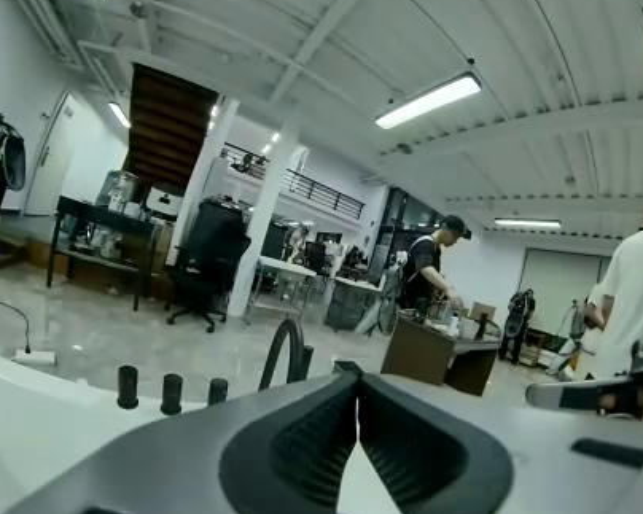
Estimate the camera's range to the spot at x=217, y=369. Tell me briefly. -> I'd say 170 cm.
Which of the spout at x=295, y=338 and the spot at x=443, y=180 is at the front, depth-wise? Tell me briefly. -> I'd say the spout at x=295, y=338.
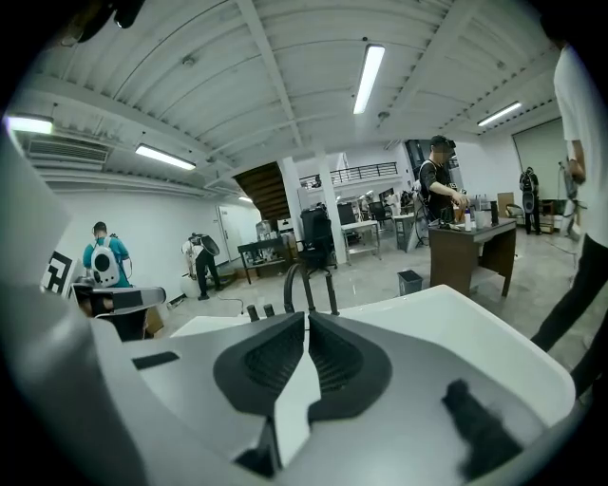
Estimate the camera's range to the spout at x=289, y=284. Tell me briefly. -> I'd say 42 cm.
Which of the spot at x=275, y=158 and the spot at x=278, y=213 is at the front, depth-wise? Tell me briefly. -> I'd say the spot at x=275, y=158.
